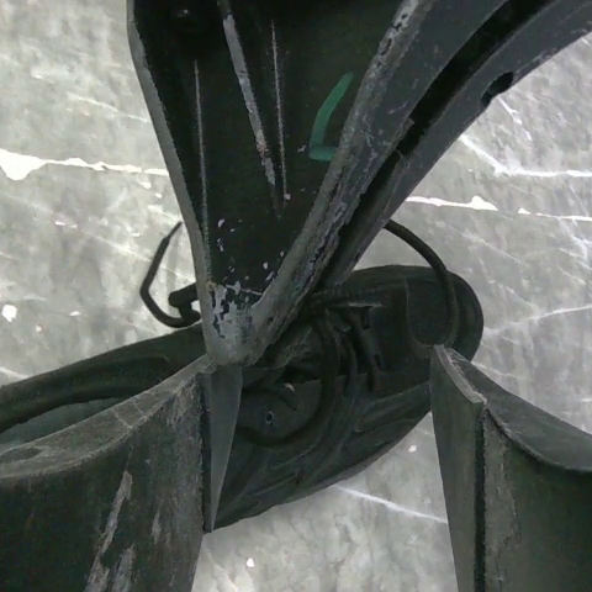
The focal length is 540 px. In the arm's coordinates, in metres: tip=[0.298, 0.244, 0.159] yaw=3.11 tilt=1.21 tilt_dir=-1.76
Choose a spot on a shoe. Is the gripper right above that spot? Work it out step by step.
Shoe: at (336, 385)
Spot straight below the gripper: (235, 409)
Offset right in the picture ≈ 0.028 m
Offset up in the picture ≈ 0.005 m
Picture right, in the arm's axes = (cos(yaw), sin(yaw)) = (cos(3.11), sin(3.11)) = (-1.000, 0.032)
Picture up, in the arm's axes = (-sin(yaw), cos(yaw)) = (-0.032, -1.000)
Move = offset right * picture right + offset up * picture up = 0.028 * (-1.000, 0.032) + 0.005 * (-0.032, -1.000) = (-0.028, -0.004) m
Goal = tip + move = (0.298, 0.244) + (-0.028, -0.004) = (0.270, 0.240) m
Distance to move = sqrt((-0.028)^2 + (-0.004)^2) = 0.028 m
Lined up (within 0.02 m)? 0.028 >= 0.02, so no
